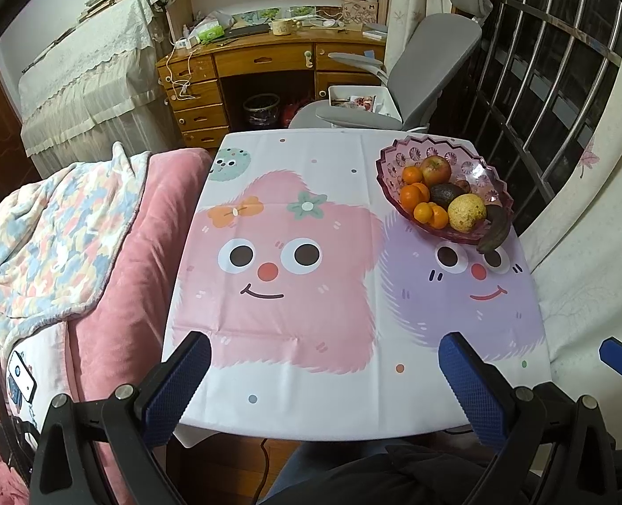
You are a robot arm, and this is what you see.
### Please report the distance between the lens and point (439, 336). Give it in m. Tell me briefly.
The camera is 0.369 m from point (439, 336).

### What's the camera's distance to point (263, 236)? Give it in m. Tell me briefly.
0.478 m or so.

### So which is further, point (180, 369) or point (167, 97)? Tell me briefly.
Point (167, 97) lies farther out.

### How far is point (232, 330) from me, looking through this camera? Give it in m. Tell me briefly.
The camera is 0.393 m from point (232, 330).

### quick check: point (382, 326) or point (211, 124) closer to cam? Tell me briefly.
Point (382, 326) is in front.

